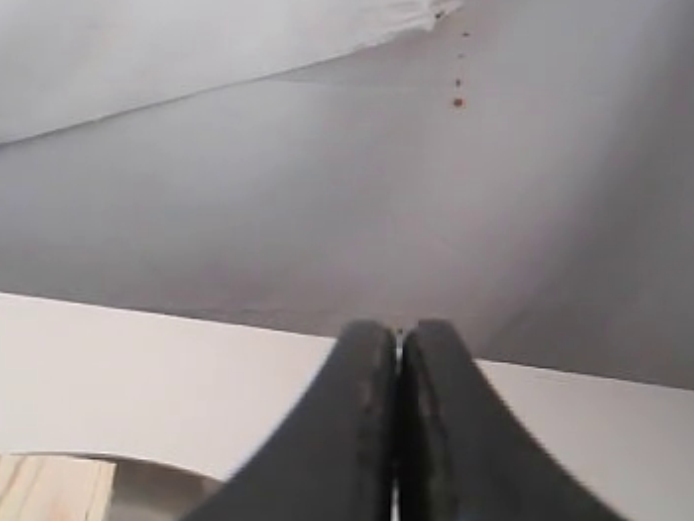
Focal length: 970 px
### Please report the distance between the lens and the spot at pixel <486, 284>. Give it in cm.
100.0 cm

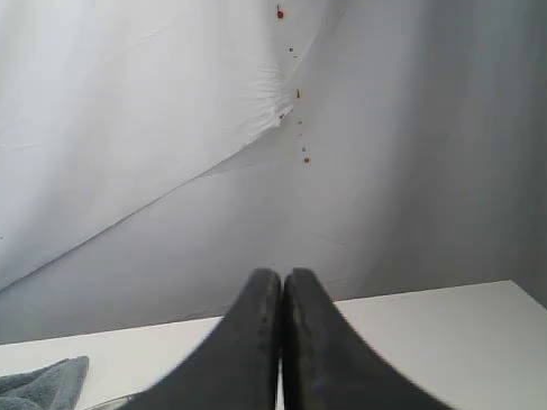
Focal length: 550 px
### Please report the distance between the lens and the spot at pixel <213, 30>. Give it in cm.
88.9 cm

